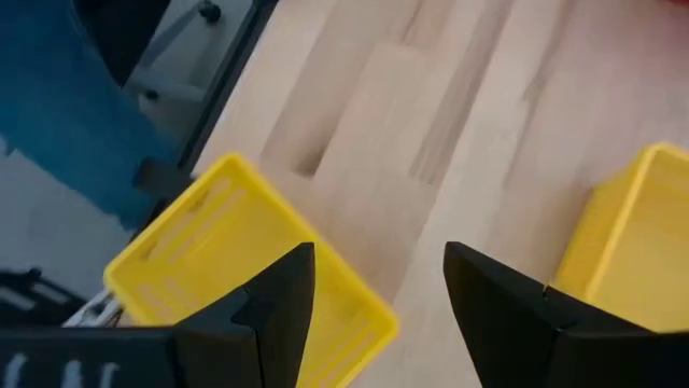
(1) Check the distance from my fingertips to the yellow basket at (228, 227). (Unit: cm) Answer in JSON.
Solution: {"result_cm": 18.9}
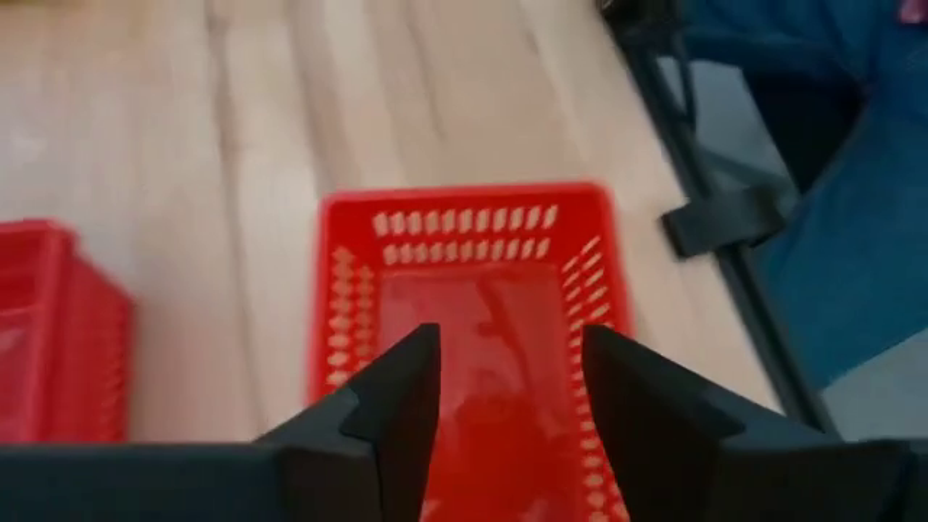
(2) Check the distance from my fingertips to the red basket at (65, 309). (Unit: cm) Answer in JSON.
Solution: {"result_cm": 18.2}
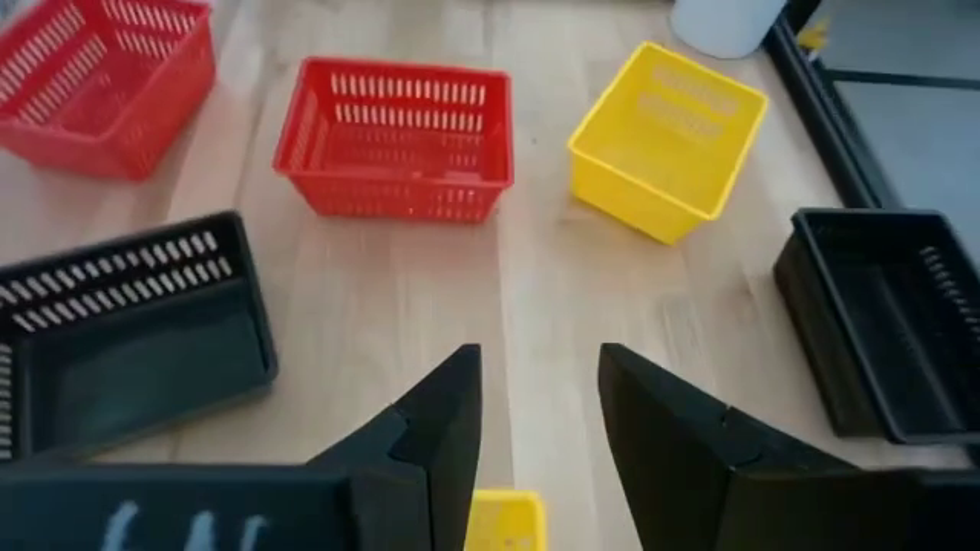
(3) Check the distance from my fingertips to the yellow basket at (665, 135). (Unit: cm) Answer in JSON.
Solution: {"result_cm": 38.1}
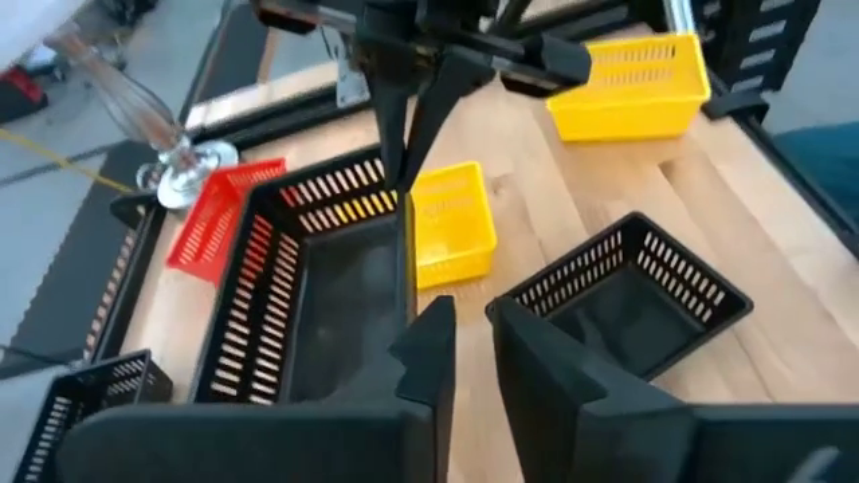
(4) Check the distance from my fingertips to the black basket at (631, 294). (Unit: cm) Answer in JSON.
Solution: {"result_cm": 31.1}
